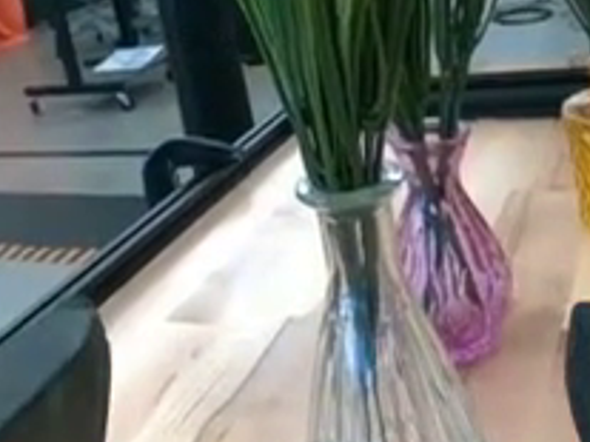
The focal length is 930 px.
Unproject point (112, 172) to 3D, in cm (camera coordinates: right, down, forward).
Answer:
(-70.3, -18.7, 351.8)

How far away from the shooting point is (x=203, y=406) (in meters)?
0.446

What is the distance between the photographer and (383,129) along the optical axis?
0.894ft

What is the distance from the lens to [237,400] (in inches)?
17.60

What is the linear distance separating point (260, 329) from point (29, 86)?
4525 millimetres

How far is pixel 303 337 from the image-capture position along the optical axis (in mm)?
491

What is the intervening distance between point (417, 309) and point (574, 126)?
261mm

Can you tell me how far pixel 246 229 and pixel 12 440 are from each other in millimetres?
560

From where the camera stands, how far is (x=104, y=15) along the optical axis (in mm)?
4884

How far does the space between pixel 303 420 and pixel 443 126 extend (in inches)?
5.77

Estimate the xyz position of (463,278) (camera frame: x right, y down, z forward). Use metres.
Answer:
(0.079, 0.027, 0.445)

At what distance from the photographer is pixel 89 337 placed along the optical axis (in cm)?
9.6

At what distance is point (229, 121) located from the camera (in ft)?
5.622

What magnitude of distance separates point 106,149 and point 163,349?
3.356 m

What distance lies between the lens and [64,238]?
2.988 metres

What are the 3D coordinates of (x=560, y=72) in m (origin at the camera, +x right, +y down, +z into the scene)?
(0.224, -0.126, 0.788)

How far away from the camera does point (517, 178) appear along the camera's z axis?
0.639 meters
